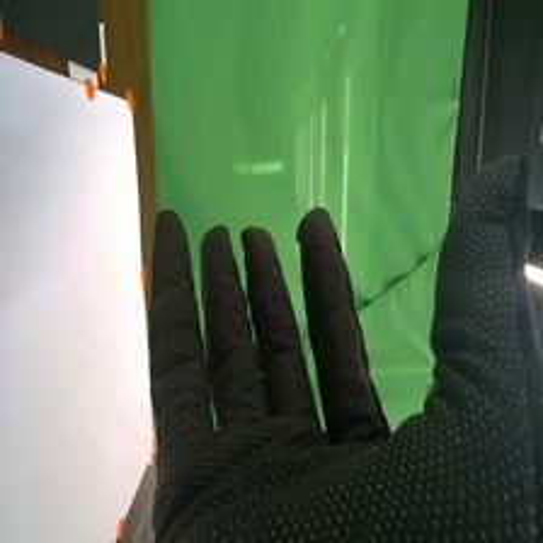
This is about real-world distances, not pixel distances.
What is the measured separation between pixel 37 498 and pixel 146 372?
193 mm

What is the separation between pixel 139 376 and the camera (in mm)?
392

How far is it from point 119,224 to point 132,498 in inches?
8.15

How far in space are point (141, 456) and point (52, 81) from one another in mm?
292

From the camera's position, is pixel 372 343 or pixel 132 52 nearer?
pixel 132 52

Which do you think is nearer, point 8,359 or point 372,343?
point 8,359

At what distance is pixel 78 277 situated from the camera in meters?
0.27

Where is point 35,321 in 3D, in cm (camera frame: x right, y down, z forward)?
(-19.5, 2.4, 22.2)

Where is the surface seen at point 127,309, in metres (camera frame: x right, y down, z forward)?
(-0.194, 0.029, 0.360)

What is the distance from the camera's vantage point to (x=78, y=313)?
0.889ft

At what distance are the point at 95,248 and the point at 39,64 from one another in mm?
109

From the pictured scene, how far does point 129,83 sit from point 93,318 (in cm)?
19.1

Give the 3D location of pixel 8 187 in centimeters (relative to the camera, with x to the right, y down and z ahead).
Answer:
(-19.6, -3.4, 20.0)

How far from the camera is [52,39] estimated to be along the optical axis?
239 millimetres

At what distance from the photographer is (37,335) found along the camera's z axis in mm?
223

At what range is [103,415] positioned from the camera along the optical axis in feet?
1.01

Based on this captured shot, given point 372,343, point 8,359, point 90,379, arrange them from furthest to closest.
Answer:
point 372,343, point 90,379, point 8,359

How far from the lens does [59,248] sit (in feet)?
0.81

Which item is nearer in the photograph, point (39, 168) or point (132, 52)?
point (39, 168)

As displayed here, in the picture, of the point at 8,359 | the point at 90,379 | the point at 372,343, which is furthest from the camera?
the point at 372,343

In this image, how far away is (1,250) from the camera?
0.20 meters

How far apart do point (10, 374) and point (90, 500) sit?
0.411 feet

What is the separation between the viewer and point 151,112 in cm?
44.4
